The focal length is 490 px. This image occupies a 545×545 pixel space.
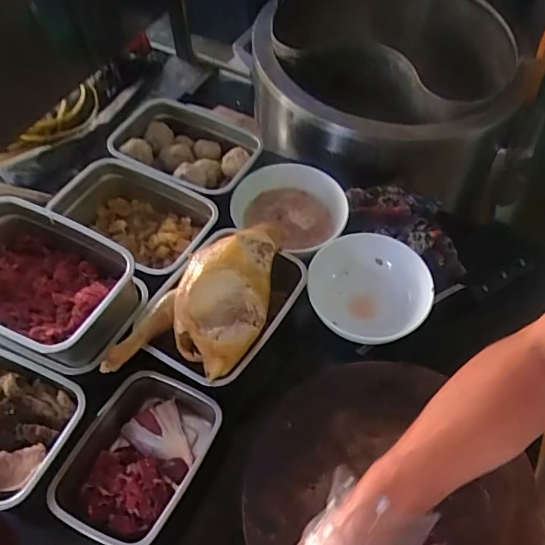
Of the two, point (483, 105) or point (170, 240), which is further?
point (483, 105)

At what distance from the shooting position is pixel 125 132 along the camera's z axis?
2.546ft

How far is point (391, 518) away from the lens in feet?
1.151

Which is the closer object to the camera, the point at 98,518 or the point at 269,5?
the point at 98,518

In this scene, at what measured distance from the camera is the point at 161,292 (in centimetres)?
60.7

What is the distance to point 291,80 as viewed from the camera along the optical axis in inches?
33.19

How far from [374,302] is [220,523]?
0.350 metres

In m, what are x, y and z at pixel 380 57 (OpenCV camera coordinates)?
(0.198, -0.382, 0.926)

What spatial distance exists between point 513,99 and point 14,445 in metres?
0.909

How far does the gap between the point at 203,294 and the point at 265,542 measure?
0.919 ft

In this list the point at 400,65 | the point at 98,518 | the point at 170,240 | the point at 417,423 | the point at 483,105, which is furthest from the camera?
the point at 400,65

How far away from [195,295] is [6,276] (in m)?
0.231

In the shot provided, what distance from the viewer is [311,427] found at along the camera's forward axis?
0.568m

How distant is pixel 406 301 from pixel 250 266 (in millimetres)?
223

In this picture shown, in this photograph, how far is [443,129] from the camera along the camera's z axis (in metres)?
0.806

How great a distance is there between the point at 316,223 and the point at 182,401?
1.066 feet

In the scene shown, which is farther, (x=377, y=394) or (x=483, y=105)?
(x=483, y=105)

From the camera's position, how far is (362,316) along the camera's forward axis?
0.674 m

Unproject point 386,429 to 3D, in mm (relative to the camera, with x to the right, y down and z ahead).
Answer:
(140, 192, 571)

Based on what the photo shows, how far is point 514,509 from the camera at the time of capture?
503mm

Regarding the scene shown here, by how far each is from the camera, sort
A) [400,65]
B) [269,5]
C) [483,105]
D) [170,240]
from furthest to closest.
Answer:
[269,5] > [400,65] > [483,105] > [170,240]

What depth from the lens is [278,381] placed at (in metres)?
0.741

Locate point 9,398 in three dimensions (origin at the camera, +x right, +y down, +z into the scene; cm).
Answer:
(-28.7, 14.0, 54.6)
